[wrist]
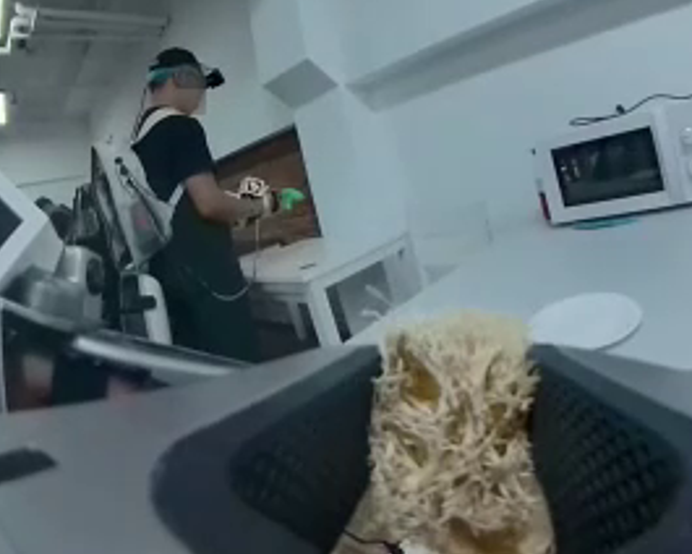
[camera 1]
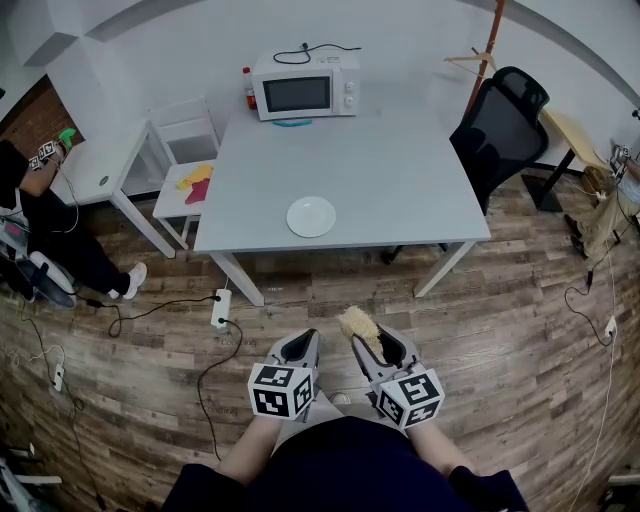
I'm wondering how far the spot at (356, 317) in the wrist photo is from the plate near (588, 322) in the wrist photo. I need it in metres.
1.70 m or so.
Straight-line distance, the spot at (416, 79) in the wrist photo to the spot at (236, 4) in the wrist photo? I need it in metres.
About 1.56 m.
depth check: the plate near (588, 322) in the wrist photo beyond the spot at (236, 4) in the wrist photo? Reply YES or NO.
NO
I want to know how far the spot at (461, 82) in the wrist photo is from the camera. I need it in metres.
It's roughly 1.42 m from the lens.
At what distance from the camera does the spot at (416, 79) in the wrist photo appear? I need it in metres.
The depth is 1.56 m.
